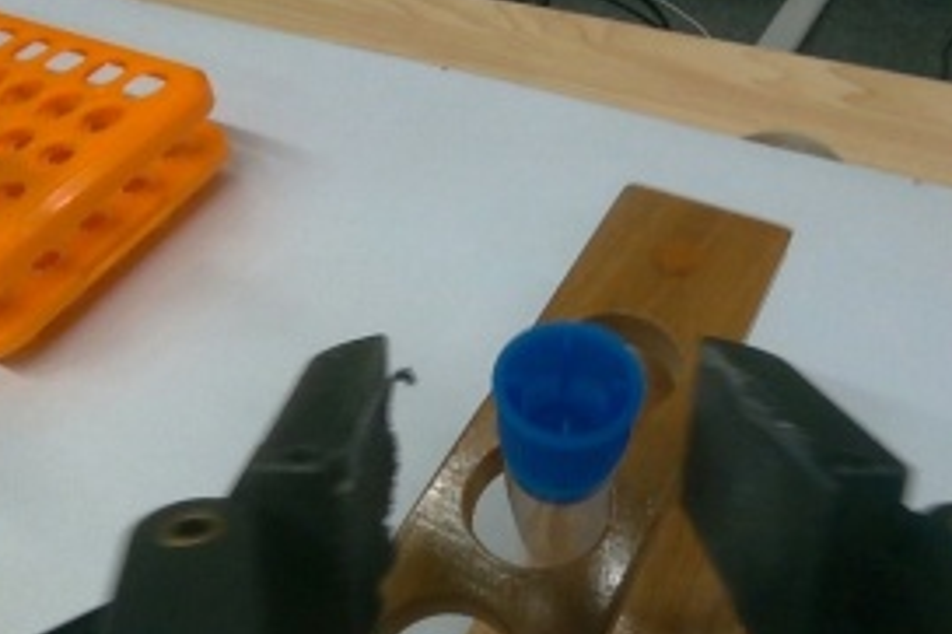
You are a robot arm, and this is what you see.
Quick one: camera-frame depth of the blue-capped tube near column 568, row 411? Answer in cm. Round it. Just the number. 9
